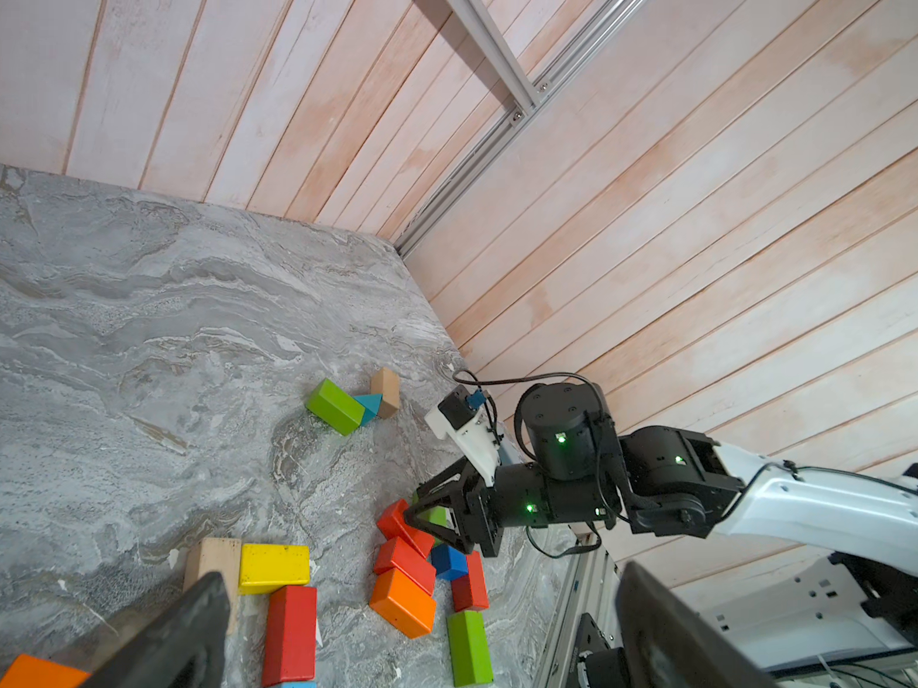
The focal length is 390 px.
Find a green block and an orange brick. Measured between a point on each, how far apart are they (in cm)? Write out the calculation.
Green block: pixel (333, 405), depth ≈ 44.6 cm
Orange brick: pixel (403, 603), depth ≈ 37.4 cm
Difference across the image ≈ 18.7 cm
Depth difference = 44.6 − 37.4 = 7.2 cm
Straight-line distance = √(difference across the image² + depth difference²) = √(18.7² + 7.2²) = 20.0 cm
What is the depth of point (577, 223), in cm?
76.1
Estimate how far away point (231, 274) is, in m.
0.479
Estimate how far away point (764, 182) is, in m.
0.626
